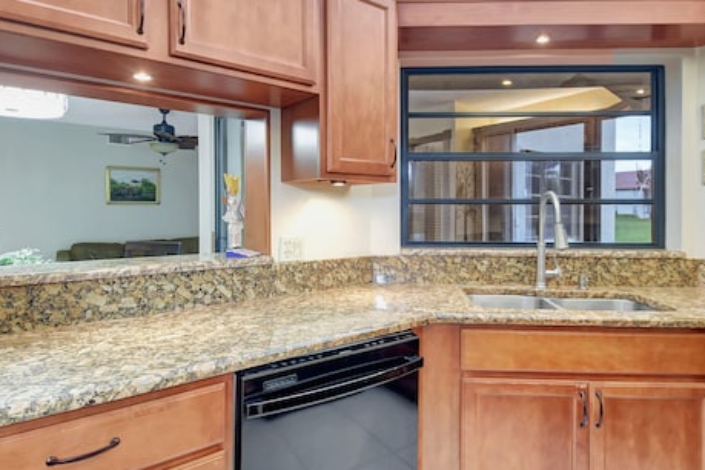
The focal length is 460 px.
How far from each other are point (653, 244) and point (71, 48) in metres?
2.63

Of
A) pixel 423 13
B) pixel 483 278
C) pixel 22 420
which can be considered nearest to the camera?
pixel 22 420

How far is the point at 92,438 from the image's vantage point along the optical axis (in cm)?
104

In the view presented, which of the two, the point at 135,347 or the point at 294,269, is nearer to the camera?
the point at 135,347

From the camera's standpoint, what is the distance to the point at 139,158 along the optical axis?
6565 millimetres

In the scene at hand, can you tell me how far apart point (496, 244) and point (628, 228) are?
2.35 ft

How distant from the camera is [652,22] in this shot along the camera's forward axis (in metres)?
1.81

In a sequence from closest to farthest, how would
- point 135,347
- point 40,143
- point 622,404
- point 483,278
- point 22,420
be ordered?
point 22,420, point 135,347, point 622,404, point 483,278, point 40,143

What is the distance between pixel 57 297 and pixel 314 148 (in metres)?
0.99

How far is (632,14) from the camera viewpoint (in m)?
1.81

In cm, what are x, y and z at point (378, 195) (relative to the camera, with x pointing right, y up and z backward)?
(14, 21, -237)

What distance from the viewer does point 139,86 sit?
1685 millimetres

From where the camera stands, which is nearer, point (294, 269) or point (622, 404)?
point (622, 404)

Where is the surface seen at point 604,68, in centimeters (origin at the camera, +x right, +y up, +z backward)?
(134, 89, -229)

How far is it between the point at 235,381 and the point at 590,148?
6.96 feet

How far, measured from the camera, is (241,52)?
151 centimetres

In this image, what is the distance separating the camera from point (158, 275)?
1734 mm

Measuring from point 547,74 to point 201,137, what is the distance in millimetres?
2065

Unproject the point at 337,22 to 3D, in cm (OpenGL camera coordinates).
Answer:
(-6, 83, -173)

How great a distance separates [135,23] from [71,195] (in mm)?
5685

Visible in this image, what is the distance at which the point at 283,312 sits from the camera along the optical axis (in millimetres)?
1739

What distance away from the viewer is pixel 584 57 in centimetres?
225

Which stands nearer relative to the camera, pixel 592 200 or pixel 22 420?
pixel 22 420
